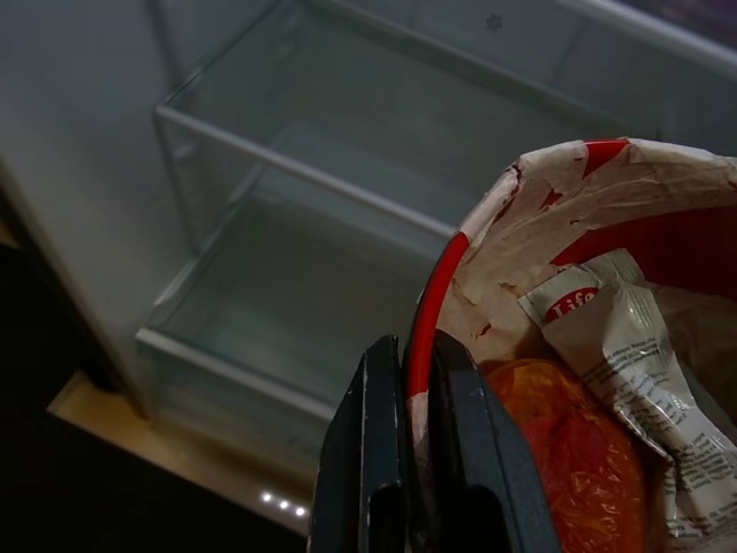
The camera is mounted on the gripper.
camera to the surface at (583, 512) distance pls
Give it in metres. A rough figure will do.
about 0.11 m
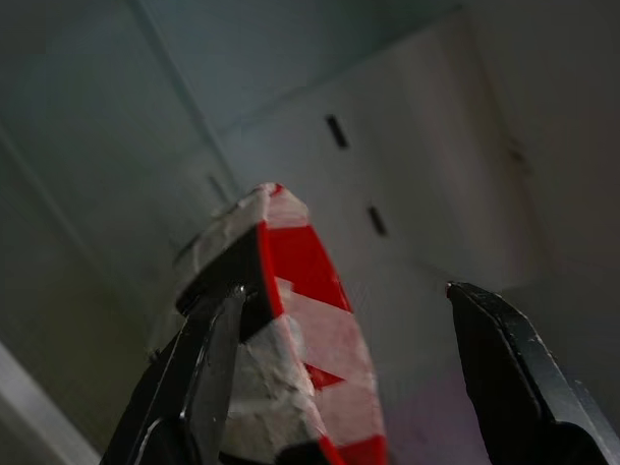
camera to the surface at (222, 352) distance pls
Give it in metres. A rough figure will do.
about 0.09 m
